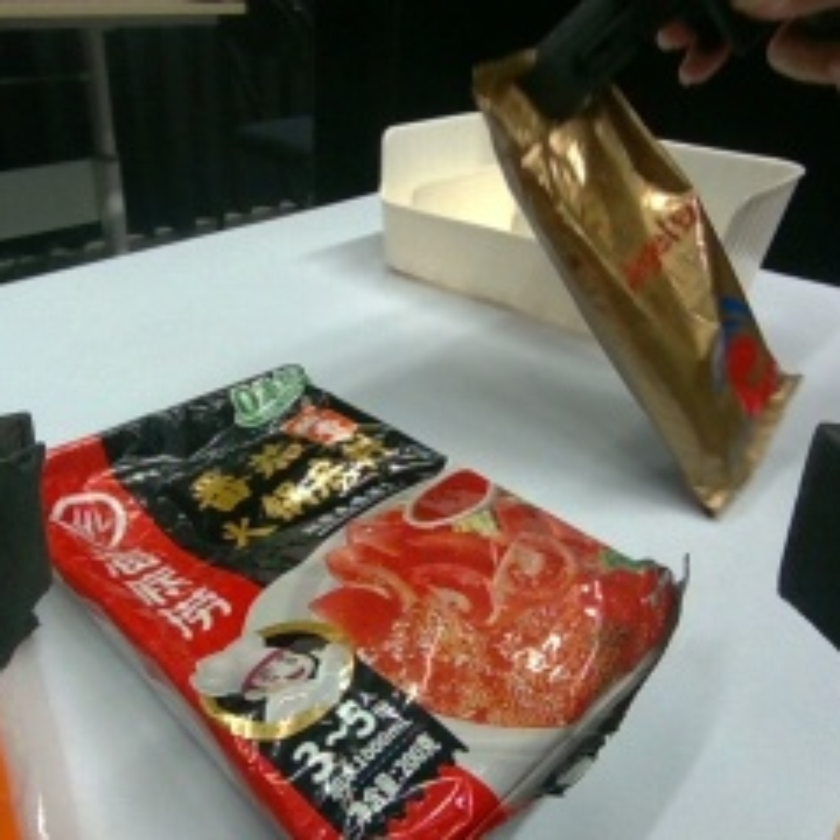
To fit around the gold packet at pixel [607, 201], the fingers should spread 61 mm.
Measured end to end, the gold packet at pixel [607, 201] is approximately 187 mm.
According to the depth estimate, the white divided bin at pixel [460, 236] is 472 mm from the camera.
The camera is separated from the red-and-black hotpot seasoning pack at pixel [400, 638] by 192 mm.
